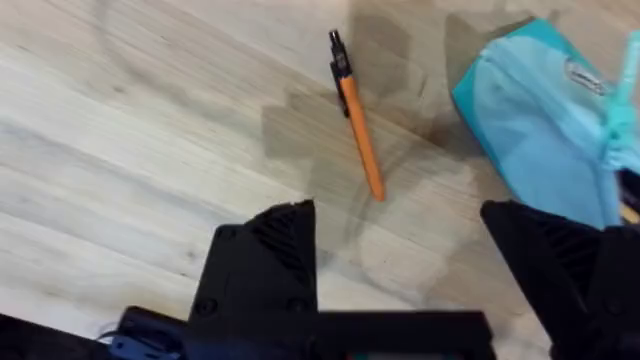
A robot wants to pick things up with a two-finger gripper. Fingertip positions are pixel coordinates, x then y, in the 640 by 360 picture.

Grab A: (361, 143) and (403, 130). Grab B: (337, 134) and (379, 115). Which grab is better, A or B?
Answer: B

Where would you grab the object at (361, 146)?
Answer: [[339, 131], [378, 118]]

